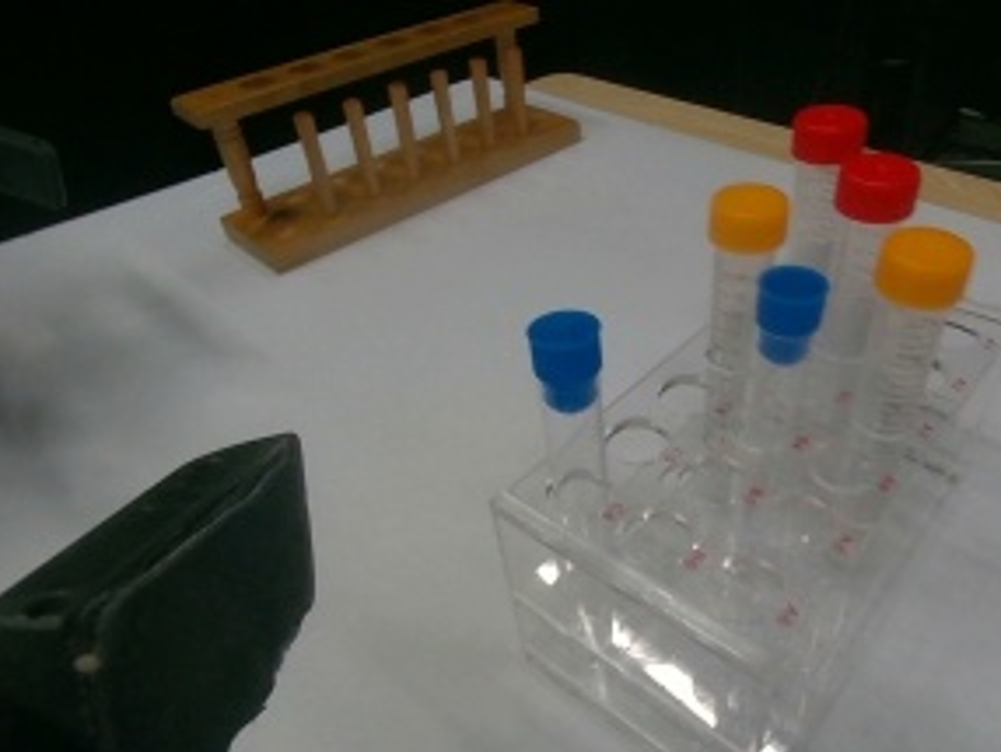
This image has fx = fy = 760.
### If someone looks at a mirrored copy of this photo, which side, right or left, should they search for the red cap at (876, 176)?
Left.

### Suppose the robot wants the red cap at (876, 176) to leave its view as fast as possible. Should it rotate the camera left or right?
Left.

